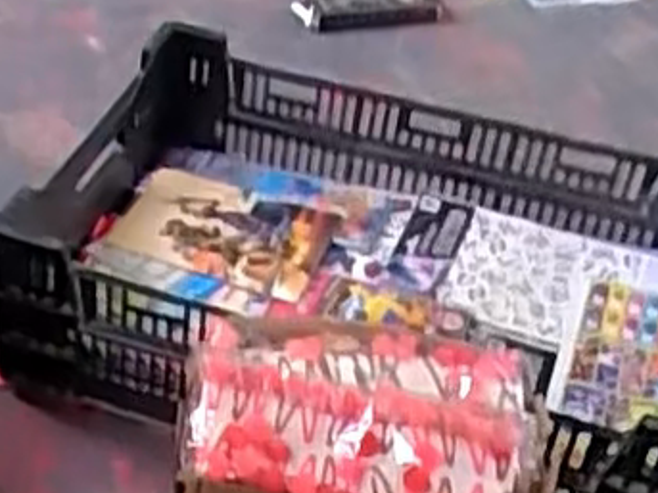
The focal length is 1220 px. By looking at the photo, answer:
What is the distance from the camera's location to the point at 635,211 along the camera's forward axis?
1252 mm

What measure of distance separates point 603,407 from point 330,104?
1.329 feet

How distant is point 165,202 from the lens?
1.262 metres

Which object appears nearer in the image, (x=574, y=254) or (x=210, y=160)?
(x=574, y=254)

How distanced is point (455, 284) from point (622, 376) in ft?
0.602

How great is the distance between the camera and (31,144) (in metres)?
1.480

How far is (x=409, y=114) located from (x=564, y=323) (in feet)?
0.905

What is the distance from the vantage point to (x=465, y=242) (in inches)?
48.69

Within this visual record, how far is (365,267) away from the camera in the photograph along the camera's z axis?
121.4cm

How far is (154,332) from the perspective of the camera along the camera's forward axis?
1.028 metres

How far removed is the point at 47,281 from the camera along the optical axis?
102.7 cm

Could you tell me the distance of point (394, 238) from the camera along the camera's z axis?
1.237 metres

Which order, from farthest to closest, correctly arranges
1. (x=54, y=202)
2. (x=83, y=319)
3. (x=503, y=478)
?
(x=54, y=202) > (x=83, y=319) > (x=503, y=478)

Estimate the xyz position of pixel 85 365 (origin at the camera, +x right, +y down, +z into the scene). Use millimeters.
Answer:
(-219, 107, 1081)

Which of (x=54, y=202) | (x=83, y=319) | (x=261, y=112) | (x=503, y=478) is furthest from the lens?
(x=261, y=112)

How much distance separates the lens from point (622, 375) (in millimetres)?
1107

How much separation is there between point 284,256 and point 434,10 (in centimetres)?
67.6

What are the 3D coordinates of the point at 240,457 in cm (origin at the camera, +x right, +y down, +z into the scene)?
(-5.6, 13.5, 77.7)

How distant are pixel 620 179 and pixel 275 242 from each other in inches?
13.24

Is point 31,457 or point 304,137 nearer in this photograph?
point 31,457

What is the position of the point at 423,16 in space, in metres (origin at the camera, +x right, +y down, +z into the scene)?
(0.126, -0.318, 1.742)

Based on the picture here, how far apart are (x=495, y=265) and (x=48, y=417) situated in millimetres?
456

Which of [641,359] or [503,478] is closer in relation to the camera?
[503,478]
